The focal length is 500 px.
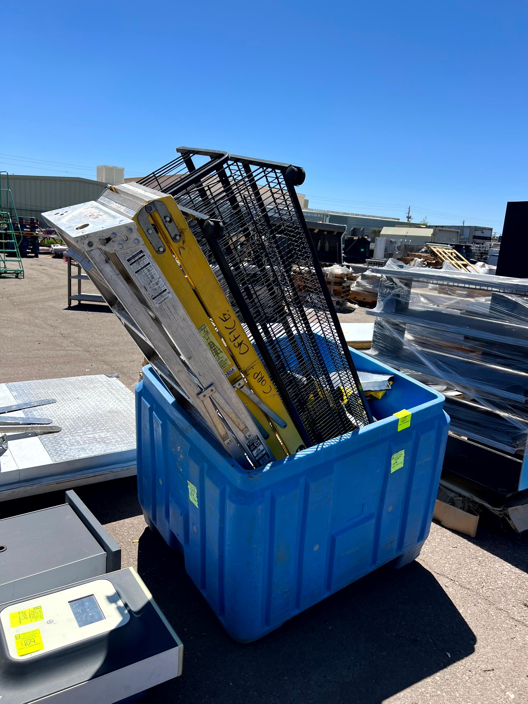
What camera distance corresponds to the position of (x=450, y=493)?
3.64 metres

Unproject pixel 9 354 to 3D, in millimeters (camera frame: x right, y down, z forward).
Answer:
(-3556, 33, 6965)

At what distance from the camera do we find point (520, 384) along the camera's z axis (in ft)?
10.8

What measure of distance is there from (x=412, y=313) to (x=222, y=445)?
2.37 m

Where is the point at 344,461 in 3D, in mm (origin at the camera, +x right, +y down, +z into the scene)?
(380, 512, 2340)

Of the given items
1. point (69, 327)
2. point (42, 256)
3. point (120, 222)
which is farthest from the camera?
point (42, 256)

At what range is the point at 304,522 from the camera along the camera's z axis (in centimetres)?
226

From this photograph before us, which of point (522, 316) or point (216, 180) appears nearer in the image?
point (216, 180)

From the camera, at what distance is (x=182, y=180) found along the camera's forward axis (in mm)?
2209

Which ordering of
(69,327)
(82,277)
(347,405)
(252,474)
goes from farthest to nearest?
(82,277) → (69,327) → (347,405) → (252,474)

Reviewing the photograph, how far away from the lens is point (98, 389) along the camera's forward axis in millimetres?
4539

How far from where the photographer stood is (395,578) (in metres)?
2.96

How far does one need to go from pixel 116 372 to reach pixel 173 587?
4.27 m

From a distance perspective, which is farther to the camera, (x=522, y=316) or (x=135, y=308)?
(x=522, y=316)

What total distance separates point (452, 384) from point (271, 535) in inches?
81.9

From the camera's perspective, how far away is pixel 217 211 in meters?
2.28

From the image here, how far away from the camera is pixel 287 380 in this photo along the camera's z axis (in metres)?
2.52

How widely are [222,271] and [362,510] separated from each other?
1.39 m

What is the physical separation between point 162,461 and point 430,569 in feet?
5.81

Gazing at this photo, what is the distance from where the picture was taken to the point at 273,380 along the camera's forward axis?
2385mm

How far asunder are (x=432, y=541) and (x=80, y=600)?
237cm

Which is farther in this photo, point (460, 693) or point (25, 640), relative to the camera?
point (460, 693)

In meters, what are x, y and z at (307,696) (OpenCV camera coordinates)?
(0.19, 1.49, 2.16)
